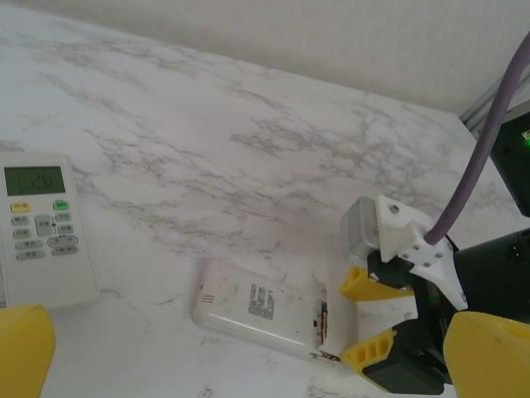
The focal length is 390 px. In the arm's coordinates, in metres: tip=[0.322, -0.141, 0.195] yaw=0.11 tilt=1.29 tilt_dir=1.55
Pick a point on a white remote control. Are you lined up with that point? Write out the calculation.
White remote control: pixel (261, 313)
Going straight down, the gripper lands: below the picture
Gap right in the picture ~ 0.083 m
Gap up in the picture ~ 0.099 m
Picture right, in the arm's axes = (cos(yaw), sin(yaw)) = (cos(0.11), sin(0.11)) = (0.994, 0.110)
Picture up, in the arm's axes = (-sin(yaw), cos(yaw)) = (-0.110, 0.994)
Move = gap right * picture right + gap up * picture up = 0.083 * (0.994, 0.110) + 0.099 * (-0.110, 0.994) = (0.072, 0.108) m
Goal = tip + move = (0.322, -0.141) + (0.072, 0.108) = (0.394, -0.033) m
Distance to move = sqrt(0.072**2 + 0.108**2) = 0.130 m
Lined up (within 0.02 m)? 0.130 >= 0.02, so no
